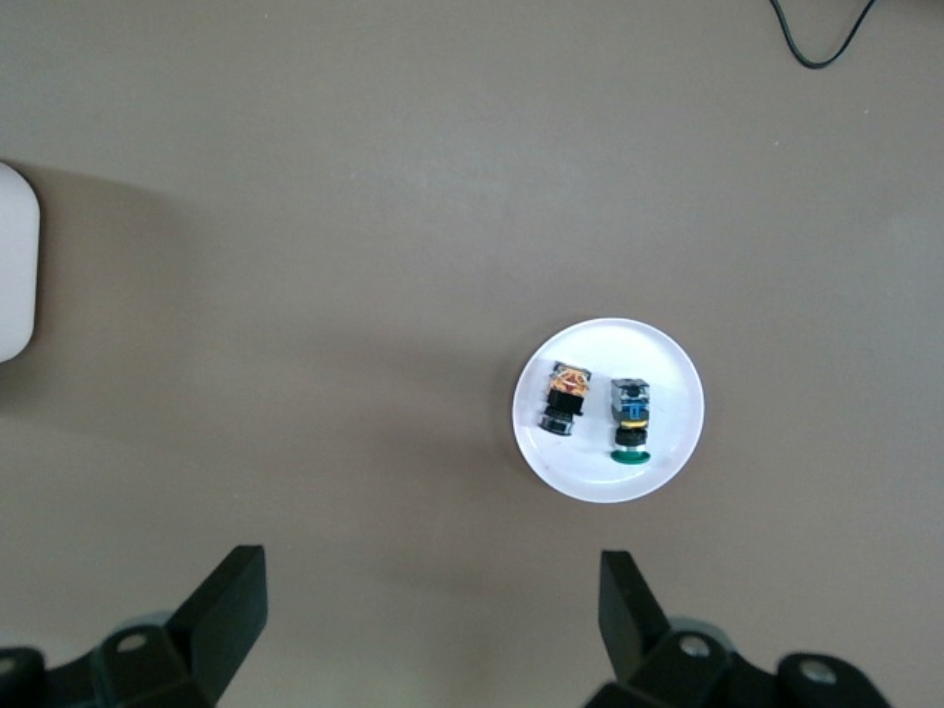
Question: For alignment with the small white plate located at (614, 347), what lateral step should the arm take in meters?
Answer: 0.151 meters right

Question: Along the tool's pointing axis, how far past the tip is the small white plate located at (614, 347) in meters?
Answer: 0.401 meters

